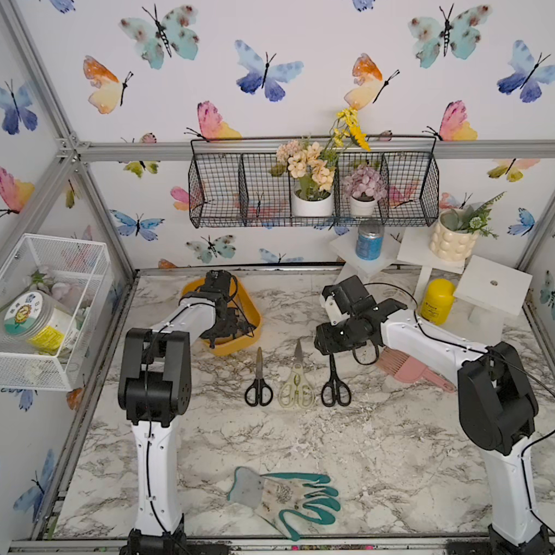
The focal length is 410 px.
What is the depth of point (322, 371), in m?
1.022
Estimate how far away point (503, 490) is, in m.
0.609
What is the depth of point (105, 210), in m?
1.085
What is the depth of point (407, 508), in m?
0.824
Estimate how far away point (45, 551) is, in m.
0.781
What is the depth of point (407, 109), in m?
0.923
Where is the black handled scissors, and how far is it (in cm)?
(260, 391), 98.3 cm
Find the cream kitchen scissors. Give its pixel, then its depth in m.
(297, 388), 0.983 m
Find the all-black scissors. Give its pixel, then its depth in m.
(333, 392), 0.983 m
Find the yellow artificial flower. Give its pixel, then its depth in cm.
(351, 117), 83.3 cm
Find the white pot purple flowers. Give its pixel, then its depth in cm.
(365, 186), 89.9 cm
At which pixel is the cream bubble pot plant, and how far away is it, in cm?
(453, 240), 89.1 cm
